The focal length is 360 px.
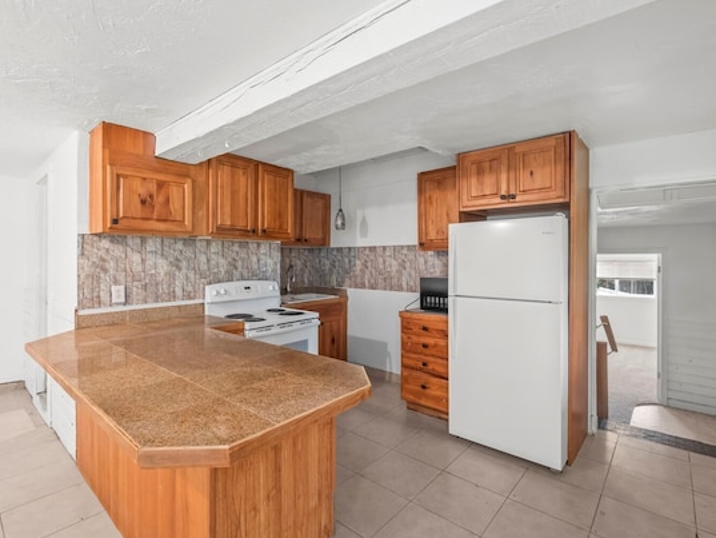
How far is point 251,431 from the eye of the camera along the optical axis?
979 millimetres

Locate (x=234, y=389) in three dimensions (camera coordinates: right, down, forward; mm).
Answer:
(-448, 427, 1303)

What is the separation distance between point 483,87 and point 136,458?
2072 mm

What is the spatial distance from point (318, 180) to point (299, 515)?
392 centimetres

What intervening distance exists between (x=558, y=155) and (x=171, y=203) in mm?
2709

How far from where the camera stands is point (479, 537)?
1.92 metres

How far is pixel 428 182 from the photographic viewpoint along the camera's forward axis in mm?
3628

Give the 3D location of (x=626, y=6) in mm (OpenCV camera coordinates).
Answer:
(754, -745, 1040)

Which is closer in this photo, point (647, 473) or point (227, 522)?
point (227, 522)

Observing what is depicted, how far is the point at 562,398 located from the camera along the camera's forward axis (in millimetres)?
2457

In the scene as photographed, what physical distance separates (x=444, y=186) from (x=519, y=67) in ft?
6.09

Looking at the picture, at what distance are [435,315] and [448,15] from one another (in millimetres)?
2467

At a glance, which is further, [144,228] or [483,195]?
[483,195]

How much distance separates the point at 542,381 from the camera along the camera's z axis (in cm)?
253

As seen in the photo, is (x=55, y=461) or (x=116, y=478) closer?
(x=116, y=478)

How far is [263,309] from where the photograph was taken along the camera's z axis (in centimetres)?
346

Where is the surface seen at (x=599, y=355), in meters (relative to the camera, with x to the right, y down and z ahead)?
(2.24, 0.80, 3.55)

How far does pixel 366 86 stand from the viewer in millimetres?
1498

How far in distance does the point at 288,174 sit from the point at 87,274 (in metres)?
1.81

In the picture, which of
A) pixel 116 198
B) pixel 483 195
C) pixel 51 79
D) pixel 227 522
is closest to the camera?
pixel 227 522

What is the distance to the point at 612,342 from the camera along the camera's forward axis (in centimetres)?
490

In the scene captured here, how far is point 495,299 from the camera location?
2.72m

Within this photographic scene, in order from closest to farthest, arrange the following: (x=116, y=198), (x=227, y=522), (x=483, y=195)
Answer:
(x=227, y=522)
(x=116, y=198)
(x=483, y=195)
